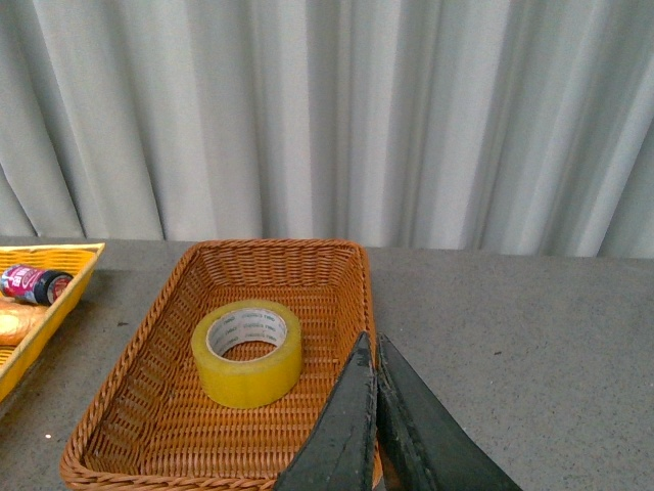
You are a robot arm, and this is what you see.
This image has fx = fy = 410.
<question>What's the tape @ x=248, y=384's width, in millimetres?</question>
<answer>102 millimetres</answer>
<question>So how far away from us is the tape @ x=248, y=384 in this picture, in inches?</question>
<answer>14.8 inches</answer>
